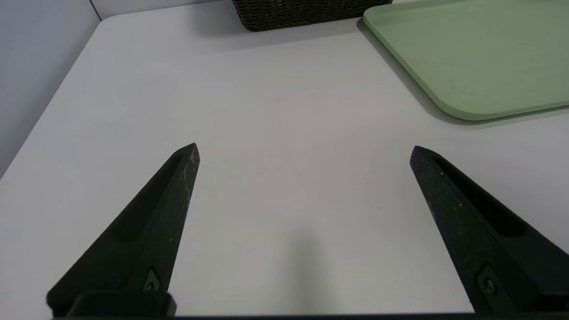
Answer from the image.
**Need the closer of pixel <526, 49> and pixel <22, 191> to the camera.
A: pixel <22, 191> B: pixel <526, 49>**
A

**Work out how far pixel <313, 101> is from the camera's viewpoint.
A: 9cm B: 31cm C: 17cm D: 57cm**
B

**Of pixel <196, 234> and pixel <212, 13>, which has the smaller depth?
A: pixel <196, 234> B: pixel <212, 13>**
A

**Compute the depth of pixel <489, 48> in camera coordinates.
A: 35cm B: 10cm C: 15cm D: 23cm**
A

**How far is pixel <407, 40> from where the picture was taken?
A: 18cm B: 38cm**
B

